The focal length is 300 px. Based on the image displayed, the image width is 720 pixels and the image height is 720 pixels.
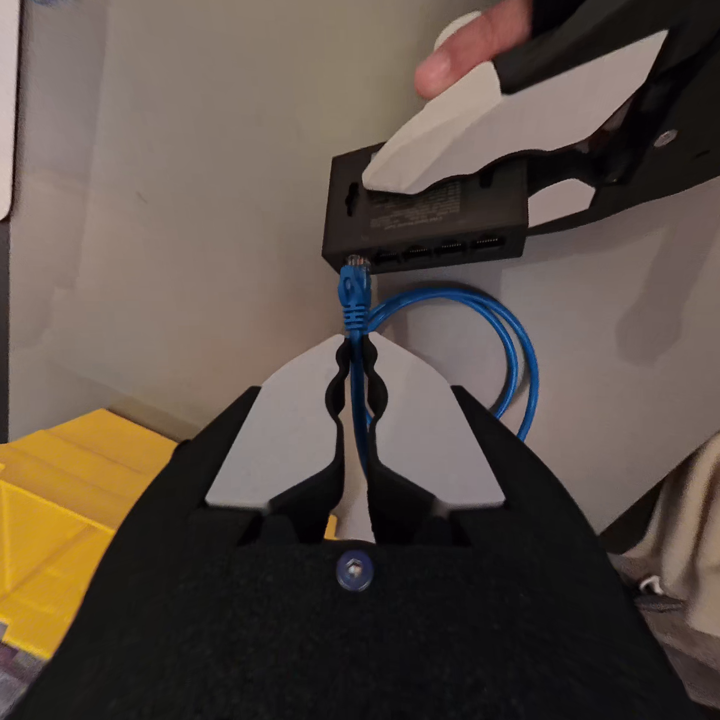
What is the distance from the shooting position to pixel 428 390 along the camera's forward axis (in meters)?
0.093

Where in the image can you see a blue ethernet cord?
[512, 357]

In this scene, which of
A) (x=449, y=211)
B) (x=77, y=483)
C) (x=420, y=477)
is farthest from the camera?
(x=77, y=483)

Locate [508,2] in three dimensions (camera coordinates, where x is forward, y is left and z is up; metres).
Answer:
(0.091, -0.045, 0.108)

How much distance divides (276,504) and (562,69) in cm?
13.6

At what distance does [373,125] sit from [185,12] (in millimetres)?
136

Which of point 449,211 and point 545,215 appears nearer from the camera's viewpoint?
point 449,211

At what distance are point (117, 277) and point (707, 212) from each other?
422 mm

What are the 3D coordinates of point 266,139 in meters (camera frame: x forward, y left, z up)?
(0.206, 0.064, 0.150)

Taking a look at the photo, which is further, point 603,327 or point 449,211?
point 603,327

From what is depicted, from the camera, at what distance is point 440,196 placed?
0.121 metres

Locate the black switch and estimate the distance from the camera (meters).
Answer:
(424, 222), 0.121 meters

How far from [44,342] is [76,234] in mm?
120

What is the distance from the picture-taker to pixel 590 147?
0.436 feet

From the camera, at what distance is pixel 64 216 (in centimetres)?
24.7

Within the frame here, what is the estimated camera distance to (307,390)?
9.3cm

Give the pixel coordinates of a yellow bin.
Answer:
(58,487)

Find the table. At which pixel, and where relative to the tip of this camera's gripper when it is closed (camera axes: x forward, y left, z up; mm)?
(195, 195), offset (83, 122, 113)

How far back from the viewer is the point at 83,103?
0.711 ft

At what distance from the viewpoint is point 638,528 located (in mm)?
331

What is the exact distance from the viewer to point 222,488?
0.065 meters
